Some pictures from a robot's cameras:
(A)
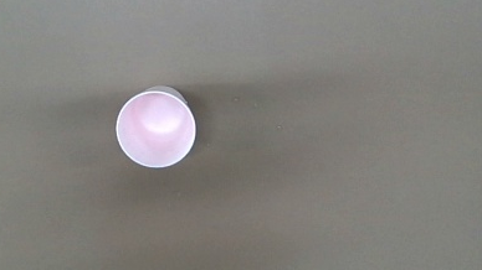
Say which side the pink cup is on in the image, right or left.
left
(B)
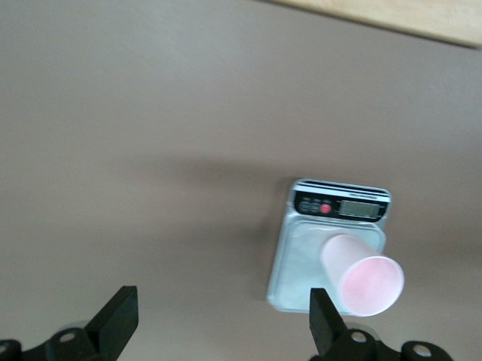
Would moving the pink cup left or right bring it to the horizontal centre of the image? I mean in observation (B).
left
